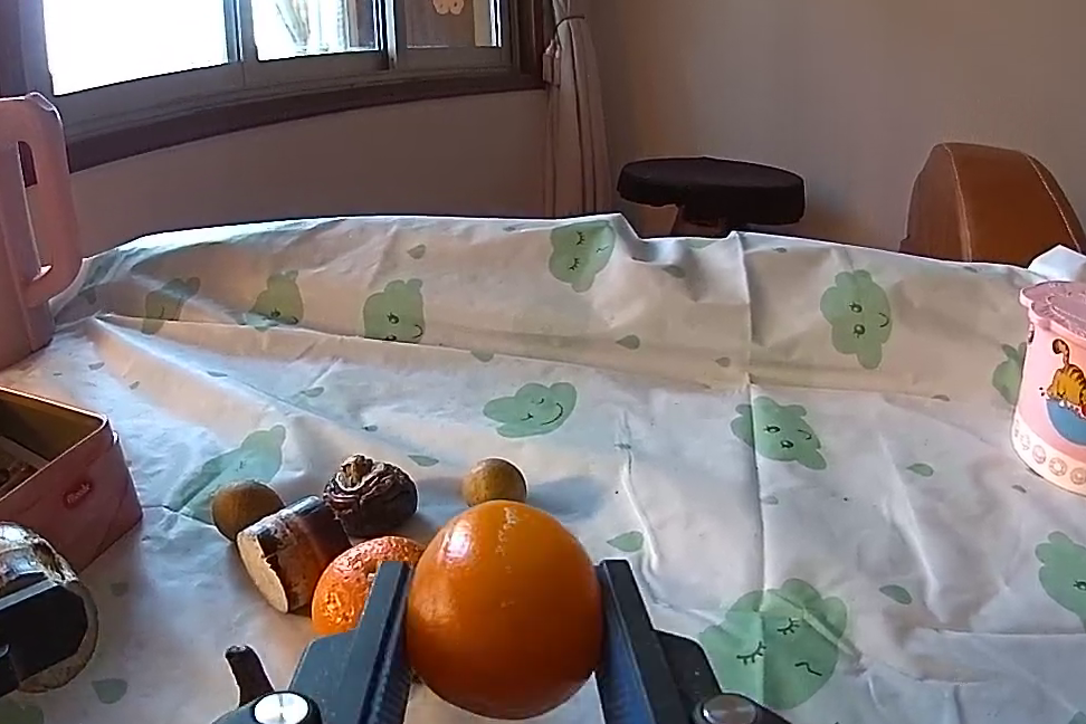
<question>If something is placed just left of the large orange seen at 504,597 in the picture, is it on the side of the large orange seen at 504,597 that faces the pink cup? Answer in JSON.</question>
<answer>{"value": "no"}</answer>
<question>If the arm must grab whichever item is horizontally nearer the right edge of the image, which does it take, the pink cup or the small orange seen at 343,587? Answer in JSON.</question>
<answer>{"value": "the pink cup"}</answer>
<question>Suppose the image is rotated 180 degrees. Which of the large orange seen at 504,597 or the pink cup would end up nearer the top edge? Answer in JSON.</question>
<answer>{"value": "the large orange"}</answer>
